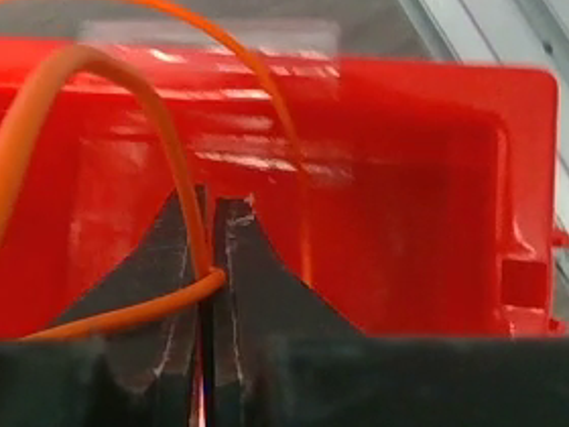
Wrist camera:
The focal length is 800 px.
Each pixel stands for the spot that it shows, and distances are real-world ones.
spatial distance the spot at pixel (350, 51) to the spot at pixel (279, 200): 44 mm.
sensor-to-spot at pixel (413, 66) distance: 132 mm.
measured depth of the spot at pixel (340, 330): 88 mm.
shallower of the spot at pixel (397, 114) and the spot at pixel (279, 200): The spot at pixel (397, 114).
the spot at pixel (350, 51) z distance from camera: 212 mm.
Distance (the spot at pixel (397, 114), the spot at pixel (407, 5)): 89 mm.
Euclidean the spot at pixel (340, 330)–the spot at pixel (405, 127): 65 mm.
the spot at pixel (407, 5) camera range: 214 mm.
